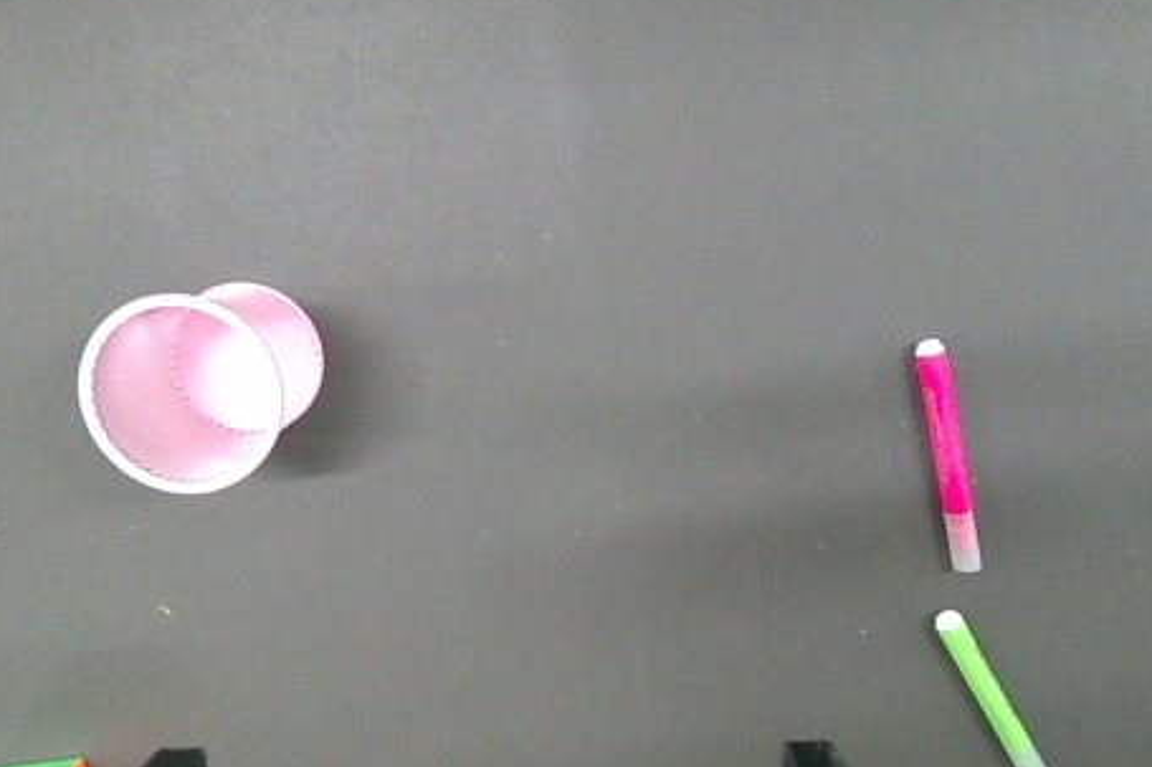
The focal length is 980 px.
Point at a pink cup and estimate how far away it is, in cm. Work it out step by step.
Position in the image: (191, 383)
Edges: (83, 408), (323, 371)
Apparent size = sqrt((323 - 83)^2 + (408 - 371)^2) = 243 px
Physical size: about 11.9 cm
Distance from the camera = focal length * physical size / apparent size = 980 * 11.9 / 243 = 48.0 cm
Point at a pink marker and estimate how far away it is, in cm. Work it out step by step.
Position in the image: (940, 396)
Edges: (928, 339), (971, 571)
Apparent size = sqrt((971 - 928)^2 + (571 - 339)^2) = 236 px
Physical size: about 13.4 cm
Distance from the camera = focal length * physical size / apparent size = 980 * 13.4 / 236 = 55.6 cm
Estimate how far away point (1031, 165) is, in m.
0.50
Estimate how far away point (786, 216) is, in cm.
50.4
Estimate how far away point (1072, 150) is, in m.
0.49
